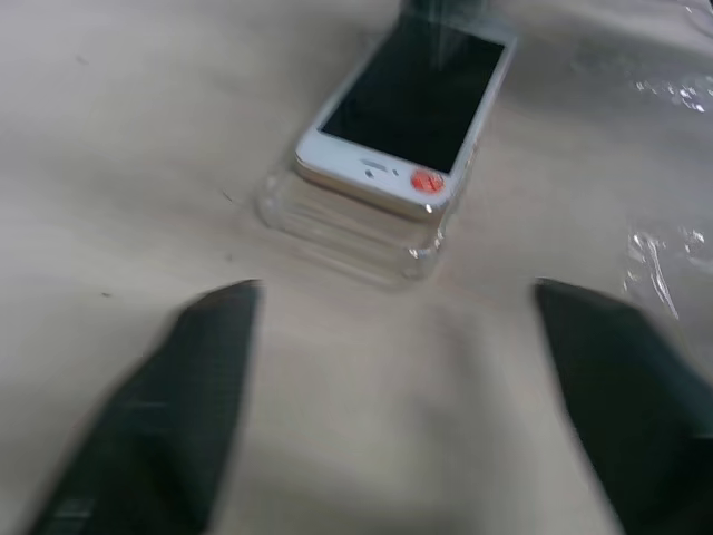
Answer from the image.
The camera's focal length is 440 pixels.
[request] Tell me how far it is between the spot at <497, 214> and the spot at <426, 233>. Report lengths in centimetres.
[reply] 2.9 centimetres
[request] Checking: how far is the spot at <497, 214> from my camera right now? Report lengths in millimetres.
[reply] 149 millimetres
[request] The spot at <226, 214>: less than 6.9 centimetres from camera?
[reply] No
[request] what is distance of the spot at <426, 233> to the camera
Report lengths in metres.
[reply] 0.137 metres
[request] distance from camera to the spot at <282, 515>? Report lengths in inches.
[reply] 3.2 inches
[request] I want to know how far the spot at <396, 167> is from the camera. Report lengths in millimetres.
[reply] 141 millimetres
